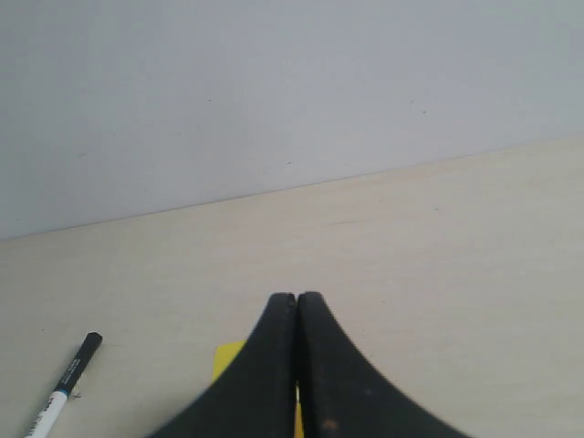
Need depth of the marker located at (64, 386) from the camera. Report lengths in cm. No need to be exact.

Estimated at 39 cm.

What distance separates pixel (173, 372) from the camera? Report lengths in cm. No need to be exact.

About 39 cm.

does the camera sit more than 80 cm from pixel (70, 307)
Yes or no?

No

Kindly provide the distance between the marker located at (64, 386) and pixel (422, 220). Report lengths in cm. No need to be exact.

Close to 39 cm.

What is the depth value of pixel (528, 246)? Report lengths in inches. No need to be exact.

Somewhere near 17 in.

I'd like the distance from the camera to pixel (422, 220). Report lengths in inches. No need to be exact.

20 in.

